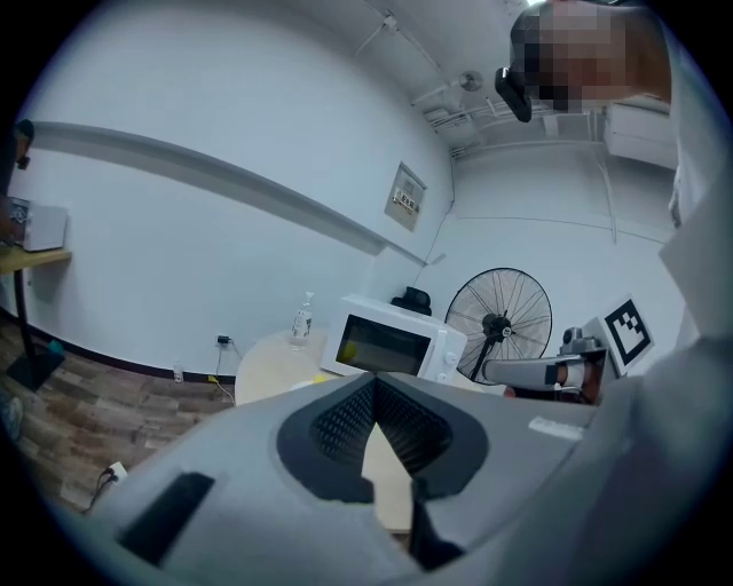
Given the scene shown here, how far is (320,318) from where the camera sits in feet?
4.743

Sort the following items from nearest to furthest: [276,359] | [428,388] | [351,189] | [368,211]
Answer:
[428,388], [276,359], [351,189], [368,211]

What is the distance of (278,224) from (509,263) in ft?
6.506

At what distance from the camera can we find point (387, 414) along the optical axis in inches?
3.45

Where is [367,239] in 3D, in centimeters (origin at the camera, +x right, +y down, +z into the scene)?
(-2.5, -47.0, 156.5)

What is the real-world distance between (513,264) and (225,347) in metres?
2.498

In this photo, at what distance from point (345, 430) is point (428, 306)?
1900 mm

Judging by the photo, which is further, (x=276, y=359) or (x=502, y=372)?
(x=276, y=359)

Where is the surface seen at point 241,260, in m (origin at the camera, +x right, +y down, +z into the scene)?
(-0.852, -0.198, 0.979)

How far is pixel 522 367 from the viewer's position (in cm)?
12.6

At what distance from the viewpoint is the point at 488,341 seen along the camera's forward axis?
1.022 m

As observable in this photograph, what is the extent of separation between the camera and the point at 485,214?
5.282ft

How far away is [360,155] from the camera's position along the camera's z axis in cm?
114.0

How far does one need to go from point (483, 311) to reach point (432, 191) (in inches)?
56.80

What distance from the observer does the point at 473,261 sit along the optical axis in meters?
1.619

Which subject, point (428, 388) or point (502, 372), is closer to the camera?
point (428, 388)

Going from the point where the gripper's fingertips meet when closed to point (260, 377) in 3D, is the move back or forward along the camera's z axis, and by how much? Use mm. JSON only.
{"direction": "forward", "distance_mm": 285}

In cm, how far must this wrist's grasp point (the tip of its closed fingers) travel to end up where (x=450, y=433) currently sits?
6.7

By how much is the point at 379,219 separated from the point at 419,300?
3.073ft

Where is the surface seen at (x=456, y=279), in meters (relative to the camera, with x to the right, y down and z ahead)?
(0.919, -0.110, 1.715)

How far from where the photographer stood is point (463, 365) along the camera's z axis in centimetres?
111.4

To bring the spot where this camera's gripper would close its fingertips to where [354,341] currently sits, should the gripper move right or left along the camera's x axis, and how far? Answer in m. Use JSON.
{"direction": "left", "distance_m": 0.056}

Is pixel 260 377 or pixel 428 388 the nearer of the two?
pixel 428 388

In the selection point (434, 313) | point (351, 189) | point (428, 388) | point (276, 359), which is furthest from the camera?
point (434, 313)

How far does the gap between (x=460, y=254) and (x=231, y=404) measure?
2.436 meters

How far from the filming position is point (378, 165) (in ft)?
4.134

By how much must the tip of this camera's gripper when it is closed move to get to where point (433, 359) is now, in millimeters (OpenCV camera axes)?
(193, 168, 395)
